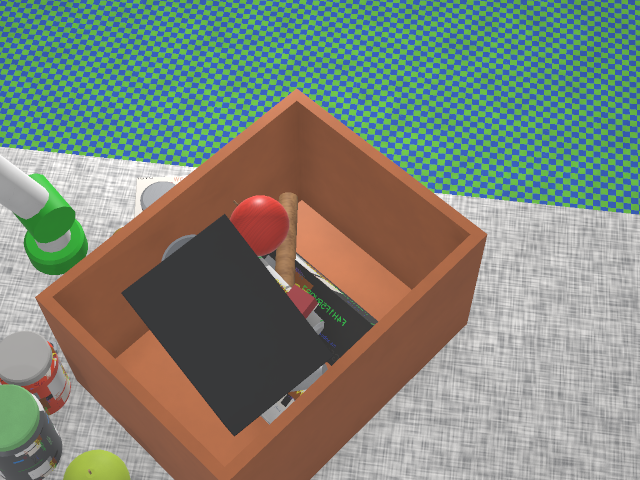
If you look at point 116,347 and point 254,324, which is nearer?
point 254,324

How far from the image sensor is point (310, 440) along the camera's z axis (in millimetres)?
1177

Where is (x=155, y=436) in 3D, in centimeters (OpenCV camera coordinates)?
(-17.9, 21.4, 117.0)

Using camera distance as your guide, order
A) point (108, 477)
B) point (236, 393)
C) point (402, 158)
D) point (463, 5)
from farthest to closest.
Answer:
point (463, 5), point (402, 158), point (108, 477), point (236, 393)

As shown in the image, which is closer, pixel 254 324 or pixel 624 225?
pixel 254 324

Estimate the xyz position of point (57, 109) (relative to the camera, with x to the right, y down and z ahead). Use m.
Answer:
(-0.599, -0.298, 2.452)

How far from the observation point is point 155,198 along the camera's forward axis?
52.33 inches

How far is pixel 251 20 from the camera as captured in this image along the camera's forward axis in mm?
2586

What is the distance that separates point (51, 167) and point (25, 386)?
388 mm

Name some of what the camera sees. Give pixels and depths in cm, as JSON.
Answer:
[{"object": "jar", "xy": [34, 369], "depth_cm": 124.0}]

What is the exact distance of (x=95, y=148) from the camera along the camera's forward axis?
239.4 cm

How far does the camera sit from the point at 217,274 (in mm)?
1087

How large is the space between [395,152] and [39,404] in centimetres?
130.9

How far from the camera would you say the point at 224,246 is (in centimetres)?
109.0

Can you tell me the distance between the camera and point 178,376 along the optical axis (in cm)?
134.7

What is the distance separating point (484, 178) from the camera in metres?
2.338

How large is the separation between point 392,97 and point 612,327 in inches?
46.62

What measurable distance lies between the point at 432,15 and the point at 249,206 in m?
1.482
